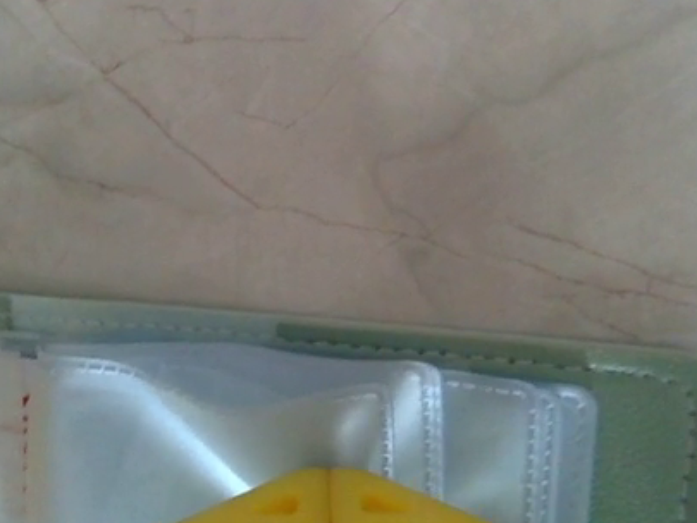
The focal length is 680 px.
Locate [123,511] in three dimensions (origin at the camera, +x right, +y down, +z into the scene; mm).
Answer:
(-34, 38, 100)

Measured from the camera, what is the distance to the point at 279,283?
3.87 inches

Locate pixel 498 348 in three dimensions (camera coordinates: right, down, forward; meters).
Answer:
(0.020, 0.012, 0.093)

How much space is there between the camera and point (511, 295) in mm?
92

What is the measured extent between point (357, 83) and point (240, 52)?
17mm

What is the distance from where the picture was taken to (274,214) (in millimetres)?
97

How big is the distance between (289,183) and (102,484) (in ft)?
0.175

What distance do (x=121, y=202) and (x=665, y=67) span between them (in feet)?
0.252

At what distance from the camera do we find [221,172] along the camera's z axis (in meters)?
0.097

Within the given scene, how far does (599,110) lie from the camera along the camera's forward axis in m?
0.086

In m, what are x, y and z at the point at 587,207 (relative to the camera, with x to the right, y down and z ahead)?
(0.031, -0.007, 0.088)

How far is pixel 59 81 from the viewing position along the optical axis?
10.0 cm

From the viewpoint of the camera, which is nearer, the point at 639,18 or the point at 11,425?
the point at 639,18

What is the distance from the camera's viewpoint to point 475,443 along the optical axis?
0.092m

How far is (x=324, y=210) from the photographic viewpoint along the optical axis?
9.5cm

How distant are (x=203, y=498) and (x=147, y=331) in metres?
0.026

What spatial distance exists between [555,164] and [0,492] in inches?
3.83

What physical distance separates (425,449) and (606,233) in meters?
0.037

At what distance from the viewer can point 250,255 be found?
98mm
